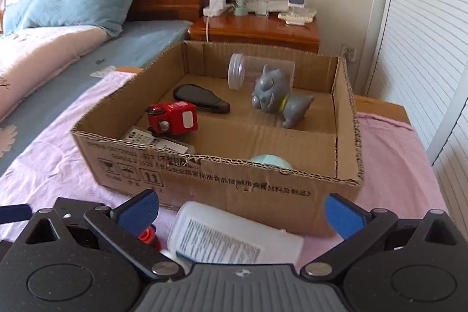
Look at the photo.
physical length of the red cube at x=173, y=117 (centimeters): 5.3
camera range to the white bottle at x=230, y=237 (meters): 0.149
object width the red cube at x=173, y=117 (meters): 0.037
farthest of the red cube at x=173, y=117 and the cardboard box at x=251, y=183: red cube
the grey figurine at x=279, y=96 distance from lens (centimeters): 29.4
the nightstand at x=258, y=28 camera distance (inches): 34.3
